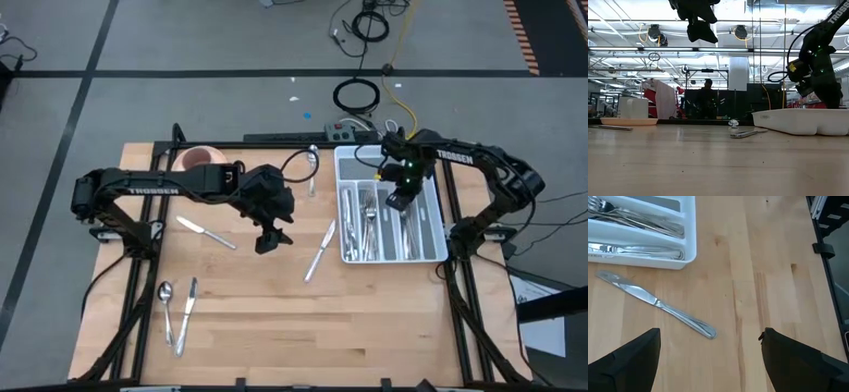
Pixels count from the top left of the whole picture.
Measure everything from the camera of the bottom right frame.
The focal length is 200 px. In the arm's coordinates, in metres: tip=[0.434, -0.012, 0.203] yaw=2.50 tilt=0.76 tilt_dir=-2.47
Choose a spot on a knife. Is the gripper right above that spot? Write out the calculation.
Knife: at (654, 303)
Going straight down, the gripper lands at: (670, 365)
Offset right in the picture: about -0.031 m
Offset up in the picture: about 0.093 m
Picture right, in the arm's axes = (cos(yaw), sin(yaw)) = (cos(2.50), sin(2.50)) = (-0.801, 0.598)
Picture up, in the arm's axes = (-sin(yaw), cos(yaw)) = (-0.598, -0.801)
Move = offset right * picture right + offset up * picture up = -0.031 * (-0.801, 0.598) + 0.093 * (-0.598, -0.801) = (-0.031, -0.093) m
New position = tip + move = (0.434, -0.012) + (-0.031, -0.093) = (0.403, -0.105) m
Length of the move = sqrt((-0.031)^2 + (-0.093)^2) = 0.098 m
Lined up (within 0.02 m)? 0.098 >= 0.02, so no
